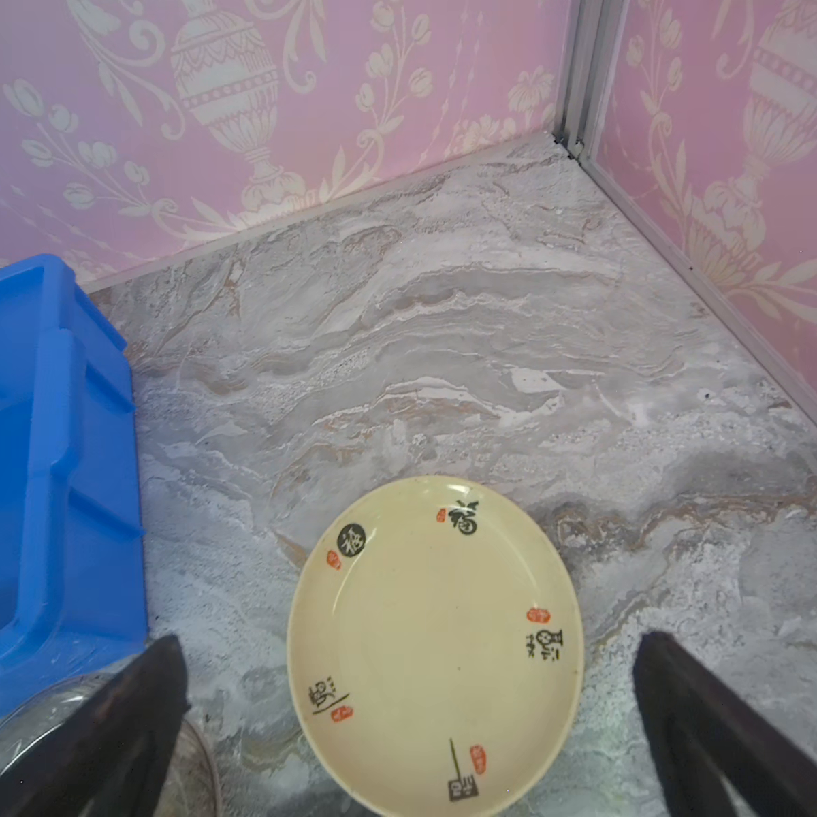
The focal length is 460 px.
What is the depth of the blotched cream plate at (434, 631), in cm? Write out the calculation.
True size ≈ 15.2 cm
Edge pixels: (287, 643), (583, 647)
Size in the image = √((583 − 287)² + (647 − 643)²) = 296 px
Distance from the camera = focal length × true size / size in the image = 460 × 15.2 / 296 = 23.6 cm
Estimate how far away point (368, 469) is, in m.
0.31
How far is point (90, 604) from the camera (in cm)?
22.5
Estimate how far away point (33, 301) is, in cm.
31.5
